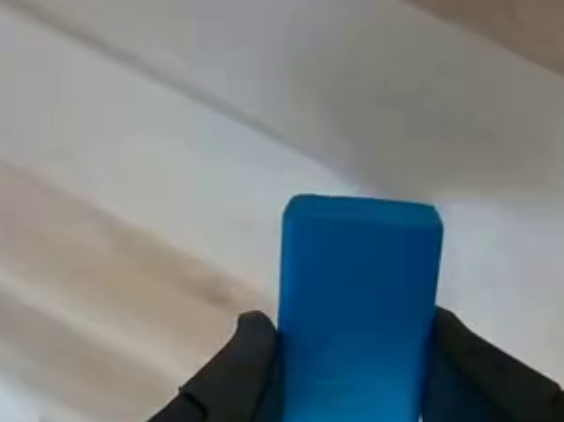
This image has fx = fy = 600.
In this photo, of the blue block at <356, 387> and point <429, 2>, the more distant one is point <429, 2>.
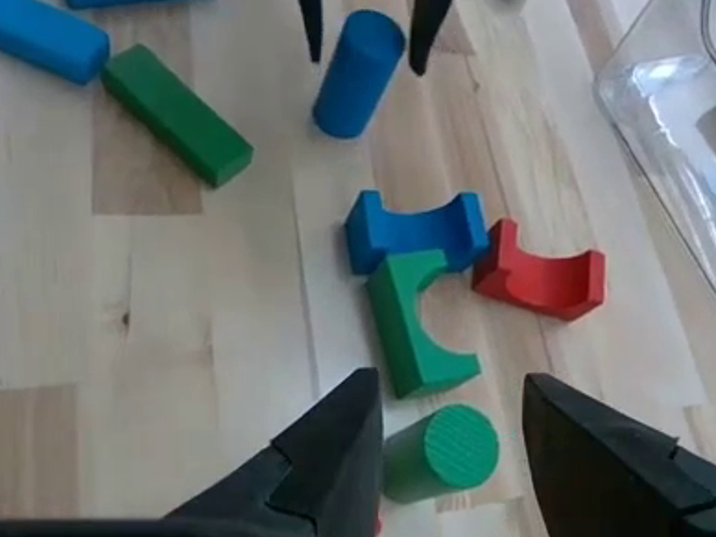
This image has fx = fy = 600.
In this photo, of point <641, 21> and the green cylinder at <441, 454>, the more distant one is point <641, 21>.
